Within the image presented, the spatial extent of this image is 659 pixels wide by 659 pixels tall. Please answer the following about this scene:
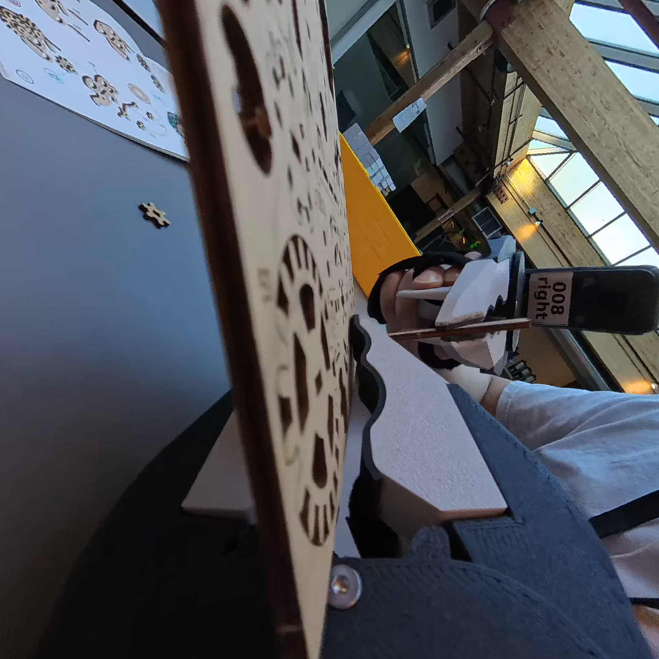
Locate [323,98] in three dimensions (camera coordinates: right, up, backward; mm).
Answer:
(-1, 66, -103)

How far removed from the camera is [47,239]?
13.9 cm

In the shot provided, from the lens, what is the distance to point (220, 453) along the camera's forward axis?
0.249 ft

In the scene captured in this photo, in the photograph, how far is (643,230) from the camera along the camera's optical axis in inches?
138.02

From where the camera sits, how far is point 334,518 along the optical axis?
0.211 ft

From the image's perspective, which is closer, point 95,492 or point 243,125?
point 243,125

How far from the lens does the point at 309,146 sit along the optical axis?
7.7cm

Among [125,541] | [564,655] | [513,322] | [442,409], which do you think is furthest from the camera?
[513,322]

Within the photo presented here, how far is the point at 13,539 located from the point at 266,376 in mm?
89

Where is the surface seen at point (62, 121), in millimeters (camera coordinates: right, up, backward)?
(-133, 104, -188)

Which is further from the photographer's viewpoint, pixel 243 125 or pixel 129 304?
pixel 129 304

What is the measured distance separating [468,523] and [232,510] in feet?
0.146

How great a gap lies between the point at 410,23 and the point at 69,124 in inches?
256.75

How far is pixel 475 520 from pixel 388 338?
6.5 centimetres

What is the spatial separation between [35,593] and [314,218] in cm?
10.7

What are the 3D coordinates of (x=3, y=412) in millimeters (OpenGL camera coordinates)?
(-86, -23, -95)

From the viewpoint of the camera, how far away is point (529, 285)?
25.7 cm

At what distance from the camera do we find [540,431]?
367 mm

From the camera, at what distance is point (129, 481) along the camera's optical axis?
0.109 metres

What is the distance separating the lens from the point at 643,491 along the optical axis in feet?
0.814

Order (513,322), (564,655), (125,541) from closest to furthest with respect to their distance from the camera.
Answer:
(564,655)
(125,541)
(513,322)

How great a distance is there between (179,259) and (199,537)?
0.554 feet

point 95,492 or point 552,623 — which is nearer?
point 552,623
